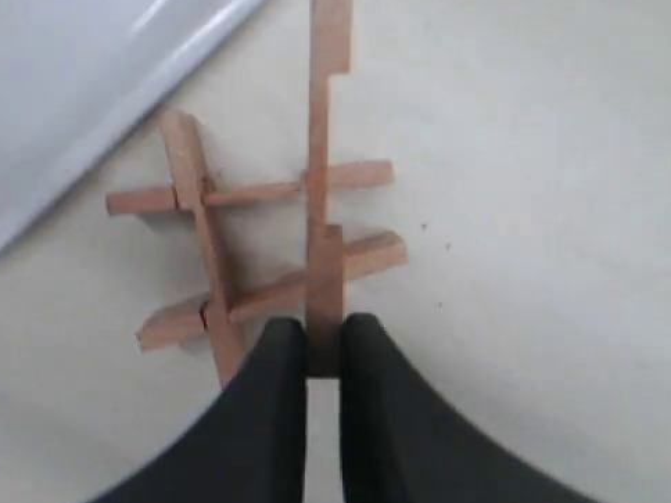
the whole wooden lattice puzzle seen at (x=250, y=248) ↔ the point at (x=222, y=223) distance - 1 cm
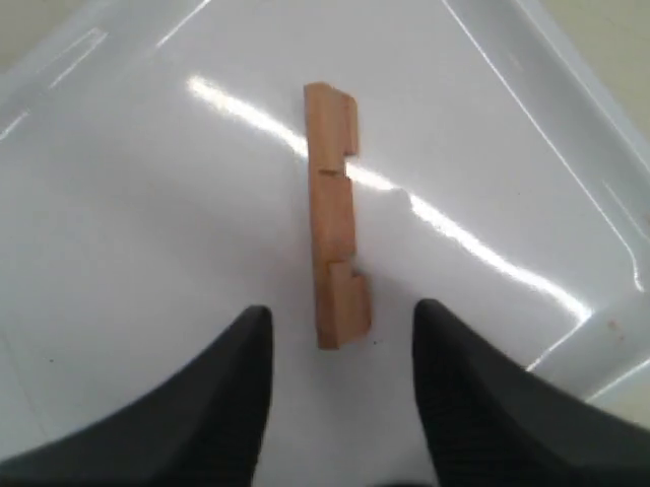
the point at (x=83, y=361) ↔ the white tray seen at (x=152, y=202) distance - 6 cm
